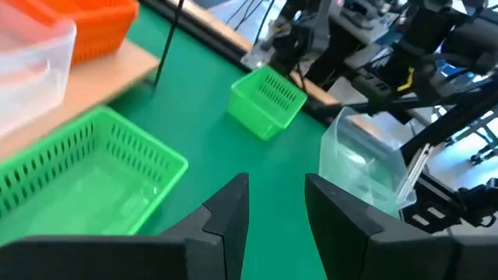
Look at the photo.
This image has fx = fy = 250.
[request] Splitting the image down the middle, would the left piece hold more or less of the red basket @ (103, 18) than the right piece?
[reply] more
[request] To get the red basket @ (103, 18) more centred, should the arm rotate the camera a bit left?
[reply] yes
